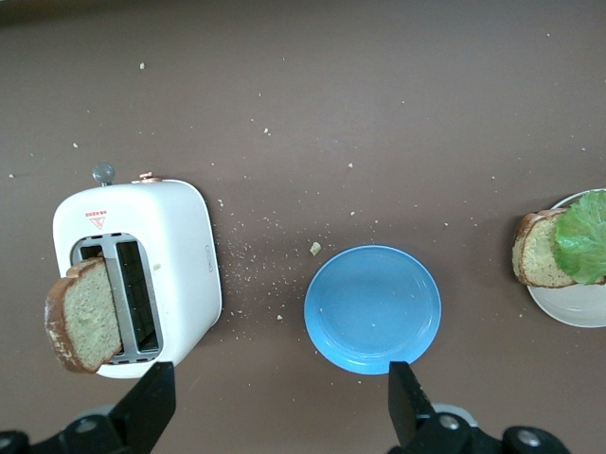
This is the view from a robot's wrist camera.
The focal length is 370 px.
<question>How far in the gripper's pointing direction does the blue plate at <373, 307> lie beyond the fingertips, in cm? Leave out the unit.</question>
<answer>38.0</answer>
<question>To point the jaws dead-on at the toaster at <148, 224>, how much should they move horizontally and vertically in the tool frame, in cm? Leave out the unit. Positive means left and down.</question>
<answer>[15.8, -4.9]</answer>
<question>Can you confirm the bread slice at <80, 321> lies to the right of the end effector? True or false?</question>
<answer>False</answer>
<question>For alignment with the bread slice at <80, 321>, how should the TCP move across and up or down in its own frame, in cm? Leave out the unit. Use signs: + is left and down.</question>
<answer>[21.1, 4.3]</answer>
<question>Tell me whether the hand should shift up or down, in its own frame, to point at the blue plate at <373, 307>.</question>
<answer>down</answer>
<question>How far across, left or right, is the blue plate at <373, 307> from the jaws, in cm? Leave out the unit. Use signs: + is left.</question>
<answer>-11.1</answer>
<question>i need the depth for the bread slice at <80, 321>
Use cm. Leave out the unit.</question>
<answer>35.7</answer>
